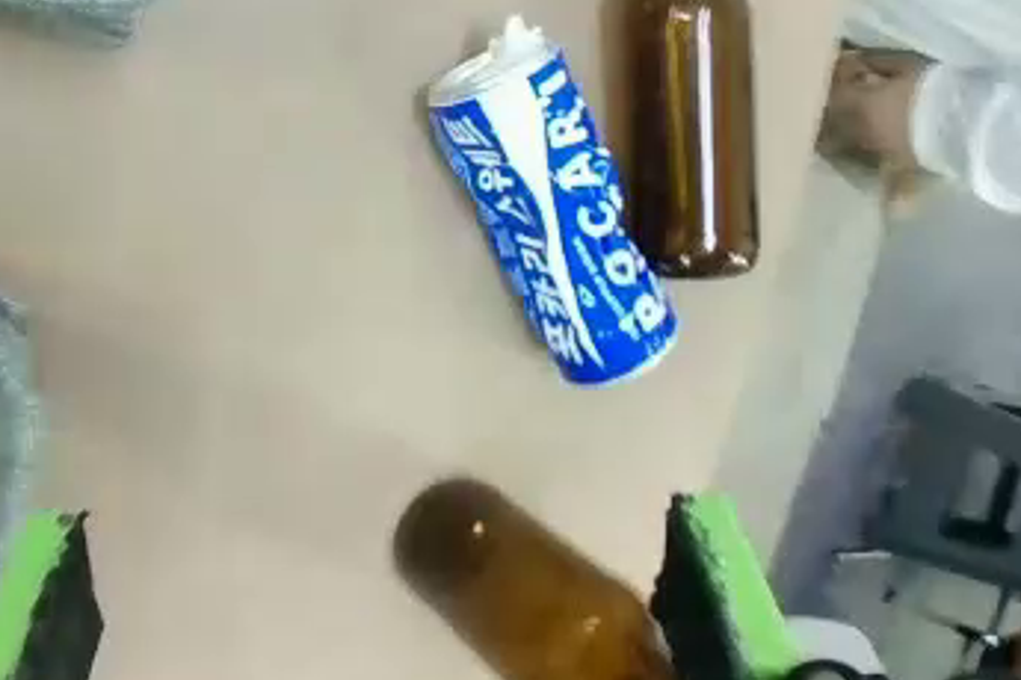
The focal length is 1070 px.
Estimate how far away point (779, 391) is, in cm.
162.8
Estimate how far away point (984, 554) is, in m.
1.530
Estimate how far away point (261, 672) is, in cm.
40.4
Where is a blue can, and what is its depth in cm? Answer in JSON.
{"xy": [513, 125], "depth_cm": 35.9}
